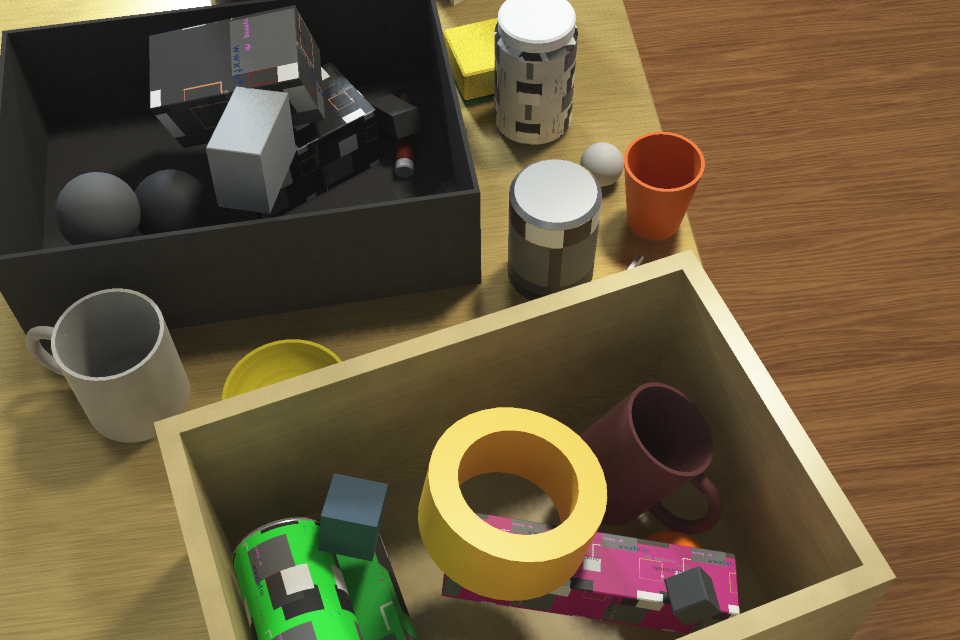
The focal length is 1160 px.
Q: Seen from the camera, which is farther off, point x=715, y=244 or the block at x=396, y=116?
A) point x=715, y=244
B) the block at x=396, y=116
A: A
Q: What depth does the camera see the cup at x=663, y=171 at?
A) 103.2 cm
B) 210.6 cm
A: A
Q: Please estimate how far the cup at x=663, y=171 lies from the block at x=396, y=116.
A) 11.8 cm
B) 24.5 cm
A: B
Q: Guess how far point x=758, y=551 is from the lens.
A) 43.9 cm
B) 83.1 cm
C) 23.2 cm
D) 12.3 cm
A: B
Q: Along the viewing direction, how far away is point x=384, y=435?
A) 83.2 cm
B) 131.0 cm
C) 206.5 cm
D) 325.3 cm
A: A
